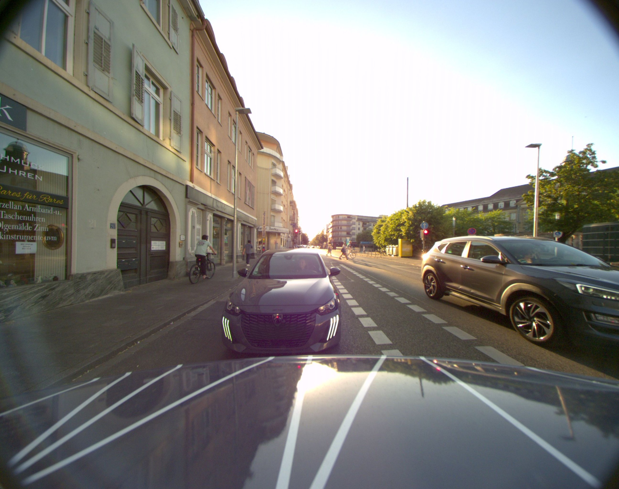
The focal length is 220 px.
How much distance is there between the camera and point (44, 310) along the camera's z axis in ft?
13.8

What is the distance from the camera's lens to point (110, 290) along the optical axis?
18.5ft

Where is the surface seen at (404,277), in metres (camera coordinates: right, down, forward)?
(4.49, 1.48, 10.38)

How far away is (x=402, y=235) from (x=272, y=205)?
71.6ft

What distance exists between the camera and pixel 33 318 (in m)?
4.05

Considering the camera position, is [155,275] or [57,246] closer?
[57,246]

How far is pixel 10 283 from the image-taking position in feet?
15.7

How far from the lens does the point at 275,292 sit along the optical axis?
132 inches

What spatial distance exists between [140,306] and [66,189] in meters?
2.95

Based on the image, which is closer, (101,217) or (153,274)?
(101,217)

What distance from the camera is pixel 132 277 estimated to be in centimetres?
676

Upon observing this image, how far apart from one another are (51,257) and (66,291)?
2.62ft

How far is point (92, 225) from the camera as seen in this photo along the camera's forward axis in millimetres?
5216

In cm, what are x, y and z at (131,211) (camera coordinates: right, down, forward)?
(-546, -109, 664)

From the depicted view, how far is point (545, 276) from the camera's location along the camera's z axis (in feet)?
11.1

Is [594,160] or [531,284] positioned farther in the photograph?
[594,160]

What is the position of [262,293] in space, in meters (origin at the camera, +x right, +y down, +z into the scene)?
(-0.74, 0.71, 3.34)

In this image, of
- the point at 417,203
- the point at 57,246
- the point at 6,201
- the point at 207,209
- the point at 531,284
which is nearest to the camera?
the point at 531,284

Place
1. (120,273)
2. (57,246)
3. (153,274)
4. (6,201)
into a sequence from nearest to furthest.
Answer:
(6,201), (57,246), (120,273), (153,274)

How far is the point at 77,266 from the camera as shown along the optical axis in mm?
4885

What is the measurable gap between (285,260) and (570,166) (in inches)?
844

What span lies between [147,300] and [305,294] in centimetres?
510

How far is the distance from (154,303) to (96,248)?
1.87 metres
